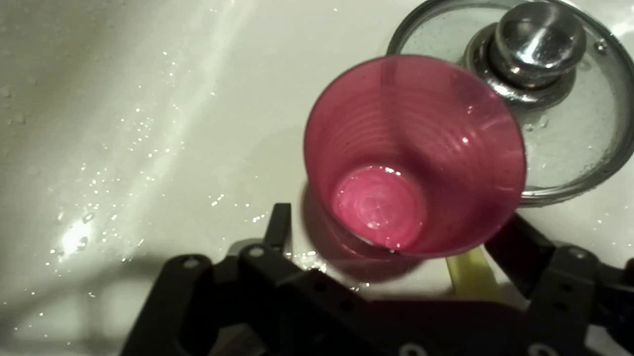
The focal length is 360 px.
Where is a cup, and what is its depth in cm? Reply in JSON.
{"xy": [379, 209], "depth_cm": 19.7}
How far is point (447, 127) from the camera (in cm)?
15.4
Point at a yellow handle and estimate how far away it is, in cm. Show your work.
Location: (473, 275)
Edge pixels: (452, 285), (493, 272)
Size in pixels = sqrt((493 - 452)^2 + (285 - 272)^2) = 43 px
Physical size: about 2.3 cm
Depth = focal length * physical size / size in pixels = 360 * 2.3 / 43 = 19.3 cm
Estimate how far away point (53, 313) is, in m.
0.18
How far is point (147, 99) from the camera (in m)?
0.22
